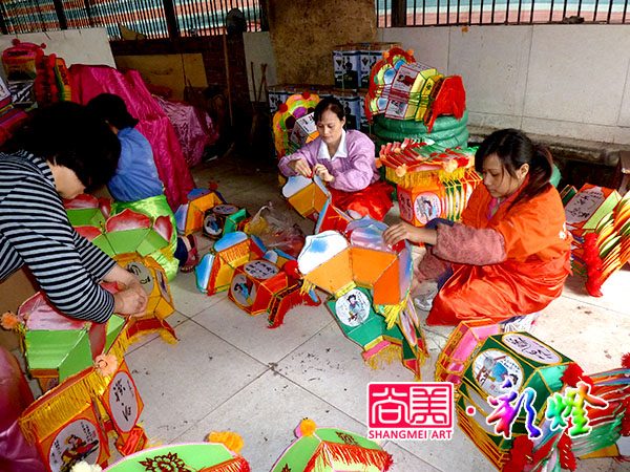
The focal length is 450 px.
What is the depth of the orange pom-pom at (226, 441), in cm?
108.0
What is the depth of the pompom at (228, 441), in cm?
108.0
